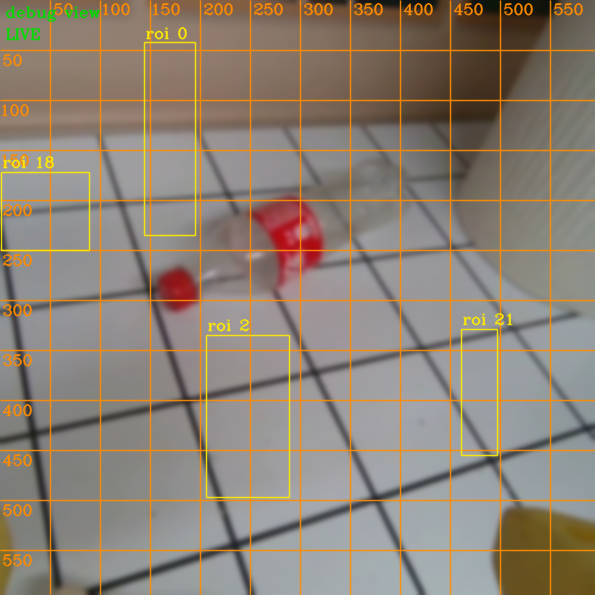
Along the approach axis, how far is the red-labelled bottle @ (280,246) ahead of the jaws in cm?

32.6 cm forward.

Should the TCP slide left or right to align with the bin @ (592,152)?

Hmm, right.

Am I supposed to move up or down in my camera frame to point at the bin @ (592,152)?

Should be up.

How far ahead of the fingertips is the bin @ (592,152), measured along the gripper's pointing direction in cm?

Close to 35.9 cm.

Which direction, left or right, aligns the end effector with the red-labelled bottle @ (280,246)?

Easy: right.

